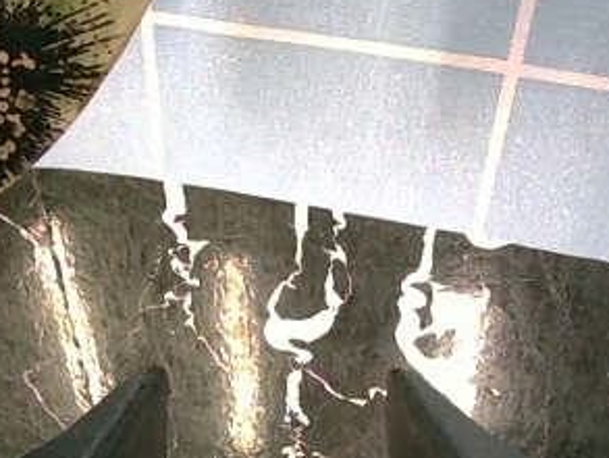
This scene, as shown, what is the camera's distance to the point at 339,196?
20.7 centimetres

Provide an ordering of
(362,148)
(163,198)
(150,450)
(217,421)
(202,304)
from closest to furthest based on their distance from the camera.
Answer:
1. (150,450)
2. (362,148)
3. (163,198)
4. (202,304)
5. (217,421)

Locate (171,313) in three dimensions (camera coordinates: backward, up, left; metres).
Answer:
(-0.250, -0.026, 0.041)

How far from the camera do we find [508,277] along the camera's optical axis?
8.24 inches

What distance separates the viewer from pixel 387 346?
0.772ft

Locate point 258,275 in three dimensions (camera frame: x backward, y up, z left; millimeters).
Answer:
(-231, -13, 13)

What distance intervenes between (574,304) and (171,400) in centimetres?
14.0

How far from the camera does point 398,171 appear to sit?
0.648 feet

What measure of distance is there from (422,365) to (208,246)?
7.1 centimetres

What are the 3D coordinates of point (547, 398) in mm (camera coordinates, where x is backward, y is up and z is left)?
(-233, -49, -70)

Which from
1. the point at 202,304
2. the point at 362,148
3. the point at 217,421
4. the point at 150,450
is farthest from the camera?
the point at 217,421

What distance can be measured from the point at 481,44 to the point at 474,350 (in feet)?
0.299

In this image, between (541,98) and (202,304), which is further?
(202,304)

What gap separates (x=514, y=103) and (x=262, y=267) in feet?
0.277

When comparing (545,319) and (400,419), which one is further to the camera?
(545,319)

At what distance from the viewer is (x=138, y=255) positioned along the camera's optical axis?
0.238m

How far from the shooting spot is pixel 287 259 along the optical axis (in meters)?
0.224

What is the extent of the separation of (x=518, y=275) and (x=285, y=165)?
2.57 inches

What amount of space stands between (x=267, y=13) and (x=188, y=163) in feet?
0.159

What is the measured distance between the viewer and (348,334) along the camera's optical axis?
9.31 inches

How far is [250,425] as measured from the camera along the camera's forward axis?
0.903 ft

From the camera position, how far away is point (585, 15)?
6.48 inches
